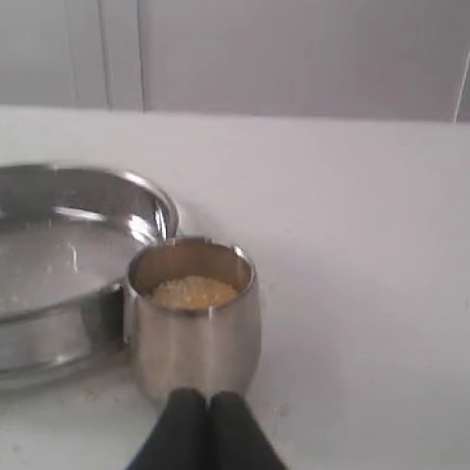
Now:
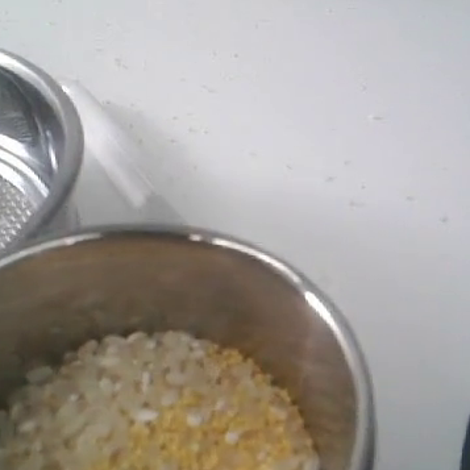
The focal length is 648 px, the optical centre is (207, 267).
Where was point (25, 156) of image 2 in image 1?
[152, 225]
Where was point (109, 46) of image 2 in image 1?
[185, 167]
